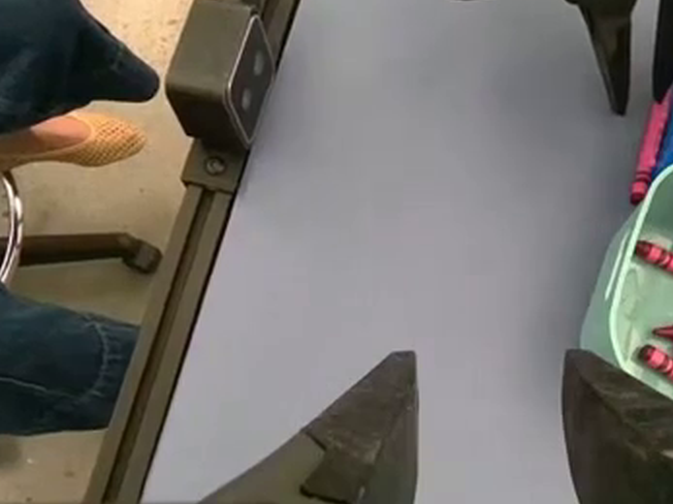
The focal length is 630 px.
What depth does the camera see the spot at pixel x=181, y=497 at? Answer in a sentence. The spot at pixel x=181, y=497 is at a depth of 26 cm.
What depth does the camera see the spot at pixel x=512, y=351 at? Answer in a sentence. The spot at pixel x=512, y=351 is at a depth of 28 cm.
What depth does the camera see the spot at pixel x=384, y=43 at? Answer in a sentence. The spot at pixel x=384, y=43 is at a depth of 32 cm.
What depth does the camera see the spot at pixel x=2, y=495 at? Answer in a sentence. The spot at pixel x=2, y=495 is at a depth of 102 cm.
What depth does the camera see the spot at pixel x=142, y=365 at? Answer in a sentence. The spot at pixel x=142, y=365 is at a depth of 28 cm.
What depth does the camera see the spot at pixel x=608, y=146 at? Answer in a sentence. The spot at pixel x=608, y=146 is at a depth of 30 cm.
